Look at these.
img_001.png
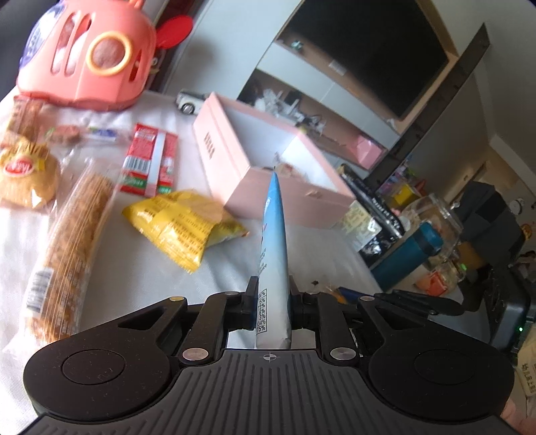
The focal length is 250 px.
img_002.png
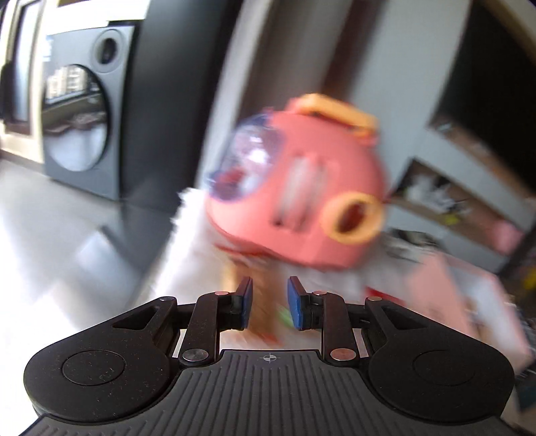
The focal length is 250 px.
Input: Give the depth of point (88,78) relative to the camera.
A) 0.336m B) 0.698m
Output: B
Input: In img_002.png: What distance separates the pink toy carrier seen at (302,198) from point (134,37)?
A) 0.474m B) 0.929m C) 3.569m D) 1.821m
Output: B
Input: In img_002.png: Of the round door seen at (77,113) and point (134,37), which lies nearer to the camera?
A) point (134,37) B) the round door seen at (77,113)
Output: A
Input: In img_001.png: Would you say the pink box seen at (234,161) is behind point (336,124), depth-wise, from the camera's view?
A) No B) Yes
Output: A
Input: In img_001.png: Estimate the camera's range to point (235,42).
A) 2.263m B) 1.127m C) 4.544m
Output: B
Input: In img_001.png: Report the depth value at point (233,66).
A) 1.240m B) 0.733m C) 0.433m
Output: A
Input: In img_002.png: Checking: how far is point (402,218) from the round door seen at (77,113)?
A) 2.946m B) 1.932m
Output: B
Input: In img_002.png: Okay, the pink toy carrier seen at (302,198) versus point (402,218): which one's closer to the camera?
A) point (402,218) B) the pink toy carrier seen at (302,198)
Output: B
